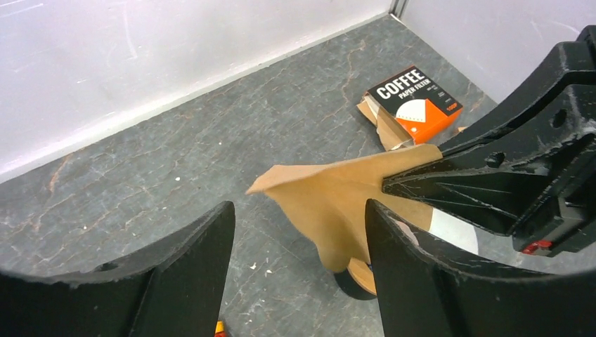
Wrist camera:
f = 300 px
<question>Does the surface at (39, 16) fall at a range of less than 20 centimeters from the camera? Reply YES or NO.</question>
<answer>NO</answer>
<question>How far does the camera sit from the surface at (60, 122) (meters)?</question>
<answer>0.518 meters</answer>
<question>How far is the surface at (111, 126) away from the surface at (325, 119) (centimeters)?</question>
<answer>40.6 centimeters</answer>
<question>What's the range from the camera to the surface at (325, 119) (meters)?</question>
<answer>0.602 meters</answer>
